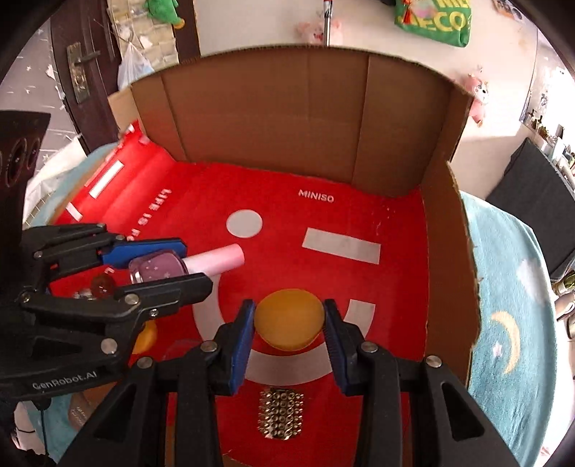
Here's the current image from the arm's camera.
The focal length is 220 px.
Estimate the camera's range to pixel x=123, y=306. Use inches. Roughly is fine. Digits only.
3
From the camera, how far is pixel x=248, y=95? Use inches. Roughly is fine. Digits only.
7
Depth check: is pixel x=199, y=285 in front of pixel x=298, y=223 from the camera's point of view?
Yes.
Find the distance between pixel x=298, y=412 and the camera. Use inches. Roughly is fine. Digits only.
4
Find the distance between pixel x=232, y=342 and the camera. Use inches. Roughly is fine. Digits only.
3
Estimate the true distance between pixel x=123, y=306 and pixel x=298, y=412. Use inches. Roughly is fine. Digits only.
4
Distance of pixel x=348, y=375 from camera < 1.3 inches?
No.
